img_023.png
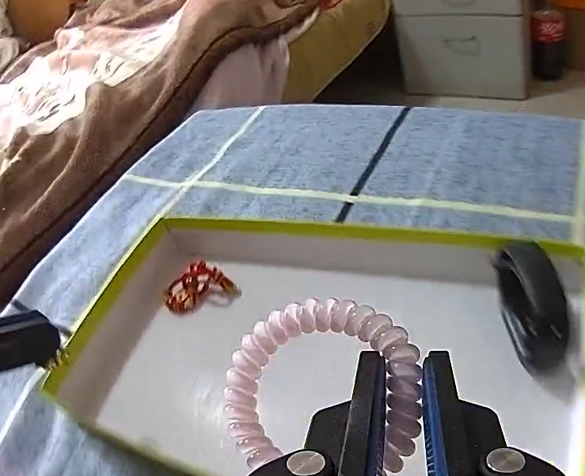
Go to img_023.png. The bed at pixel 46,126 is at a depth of 89.7 cm.
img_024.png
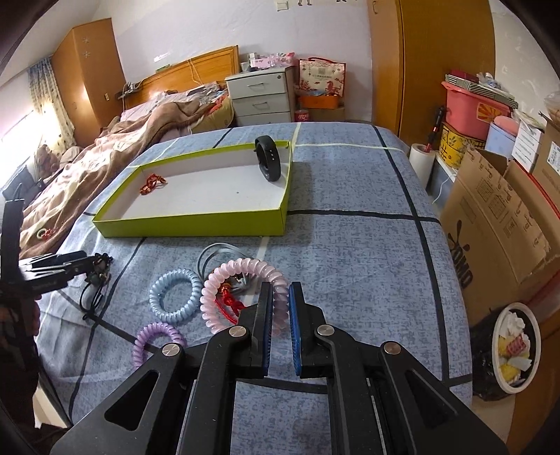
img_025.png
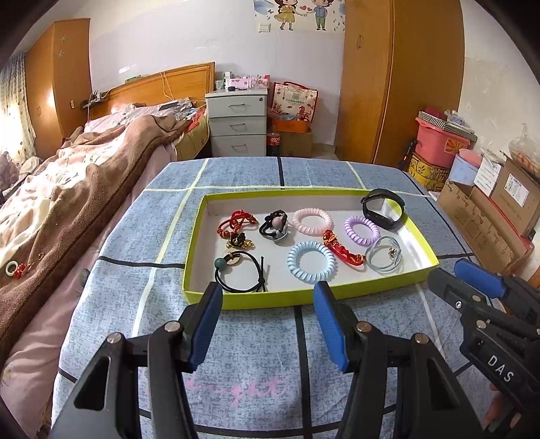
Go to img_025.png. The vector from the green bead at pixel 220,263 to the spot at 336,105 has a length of 182.2 cm.
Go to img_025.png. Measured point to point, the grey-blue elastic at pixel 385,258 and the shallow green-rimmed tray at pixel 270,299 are 15.8 cm apart.
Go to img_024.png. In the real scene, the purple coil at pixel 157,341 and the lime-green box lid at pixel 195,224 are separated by 11.6 cm, point to point.
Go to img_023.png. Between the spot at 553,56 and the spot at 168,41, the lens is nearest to the spot at 168,41.
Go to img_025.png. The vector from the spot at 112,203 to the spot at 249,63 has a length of 154.3 cm.
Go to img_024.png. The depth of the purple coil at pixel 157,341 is 14.2 cm.
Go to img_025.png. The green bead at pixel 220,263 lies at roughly 21.1 cm from the camera.
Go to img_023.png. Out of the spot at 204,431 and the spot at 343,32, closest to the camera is the spot at 204,431.
